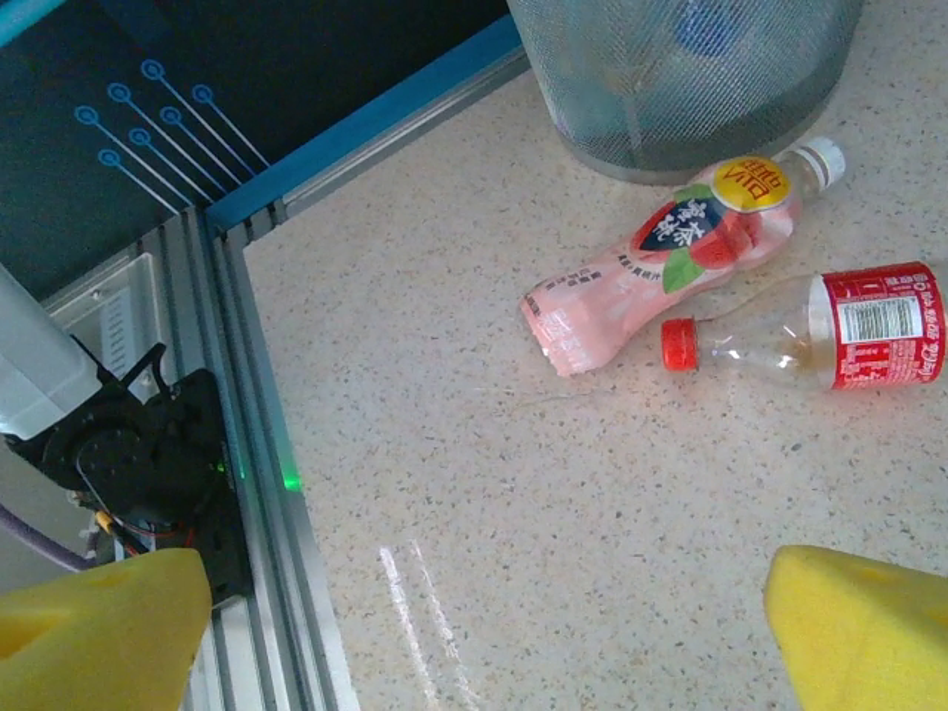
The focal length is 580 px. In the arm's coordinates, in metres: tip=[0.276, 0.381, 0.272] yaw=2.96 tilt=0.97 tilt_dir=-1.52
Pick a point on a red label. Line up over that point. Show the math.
Red label: pixel (886, 307)
Going straight down, the gripper lands at: (634, 633)
Error right in the image ≈ 0.141 m
Error up in the image ≈ 0.138 m
Image right, in the arm's axes = (cos(yaw), sin(yaw)) = (cos(2.96), sin(2.96)) = (-0.984, 0.181)
Image up, in the arm's axes = (-sin(yaw), cos(yaw)) = (-0.181, -0.984)
Move = error right × image right + error up × image up = 0.141 × (-0.984, 0.181) + 0.138 × (-0.181, -0.984) = (-0.164, -0.110) m
Target = tip + move = (0.276, 0.381) + (-0.164, -0.110) = (0.112, 0.271) m
Length of the move = √((-0.164)² + (-0.110)²) = 0.197 m
Already lined up (within 0.02 m)? 0.197 ≥ 0.02, so no
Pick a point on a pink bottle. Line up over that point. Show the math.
Pink bottle: pixel (732, 218)
Going straight down, the gripper lands at: (634, 633)
Error right in the image ≈ 0.085 m
Error up in the image ≈ 0.206 m
Image right, in the arm's axes = (cos(yaw), sin(yaw)) = (cos(2.96), sin(2.96)) = (-0.984, 0.181)
Image up, in the arm's axes = (-sin(yaw), cos(yaw)) = (-0.181, -0.984)
Move = error right × image right + error up × image up = 0.085 × (-0.984, 0.181) + 0.206 × (-0.181, -0.984) = (-0.121, -0.187) m
Target = tip + move = (0.276, 0.381) + (-0.121, -0.187) = (0.155, 0.194) m
Length of the move = √((-0.121)² + (-0.187)²) = 0.223 m
Already lined up (within 0.02 m)? 0.223 ≥ 0.02, so no
